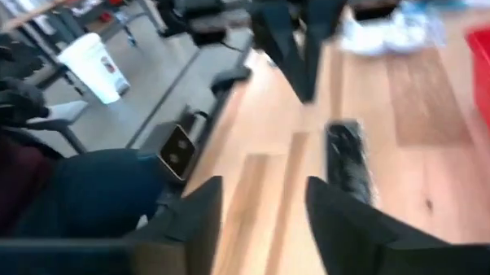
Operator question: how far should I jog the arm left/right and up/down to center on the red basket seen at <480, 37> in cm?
right by 15.6 cm / up by 5.9 cm

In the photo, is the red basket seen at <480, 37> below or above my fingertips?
above

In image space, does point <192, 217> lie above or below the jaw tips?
below

